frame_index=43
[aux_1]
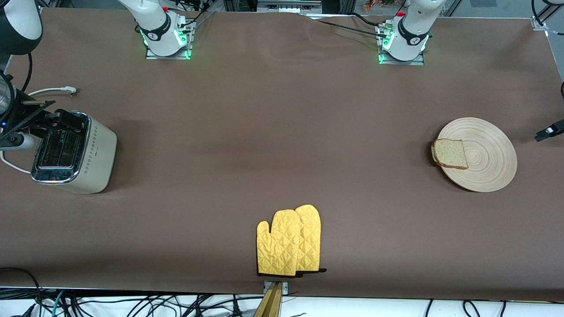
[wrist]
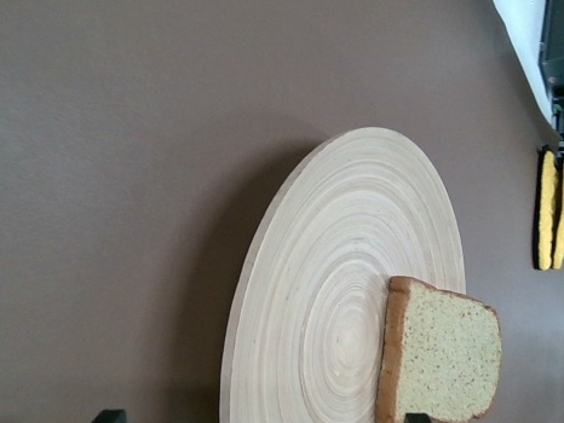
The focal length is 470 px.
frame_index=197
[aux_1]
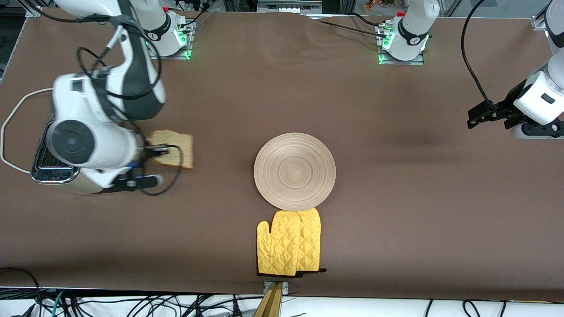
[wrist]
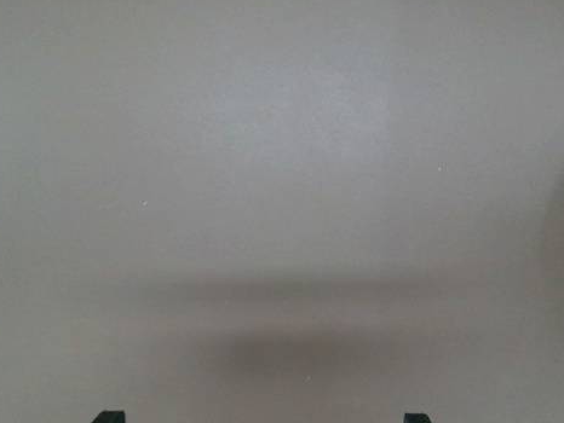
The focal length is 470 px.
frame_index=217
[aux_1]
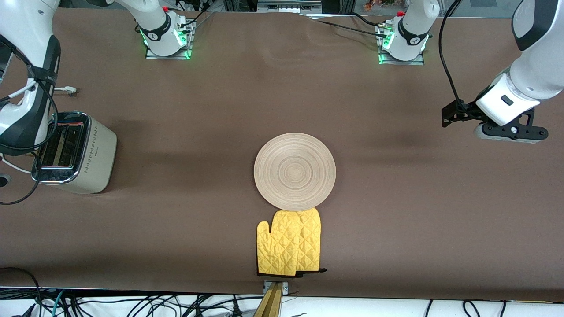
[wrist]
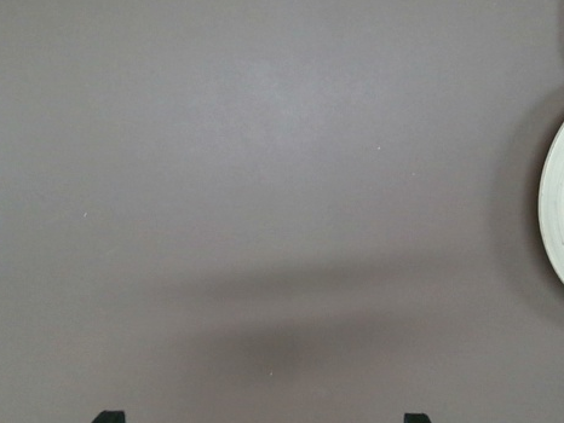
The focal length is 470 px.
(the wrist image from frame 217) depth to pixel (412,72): 50.4 centimetres
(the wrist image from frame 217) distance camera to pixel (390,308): 52.7 centimetres
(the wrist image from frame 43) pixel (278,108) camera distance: 29.5 centimetres
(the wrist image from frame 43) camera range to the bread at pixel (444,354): 37.6 centimetres
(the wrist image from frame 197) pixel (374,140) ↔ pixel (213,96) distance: 18.4 centimetres
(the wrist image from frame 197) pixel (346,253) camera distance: 53.3 centimetres
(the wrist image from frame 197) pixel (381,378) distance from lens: 54.2 centimetres
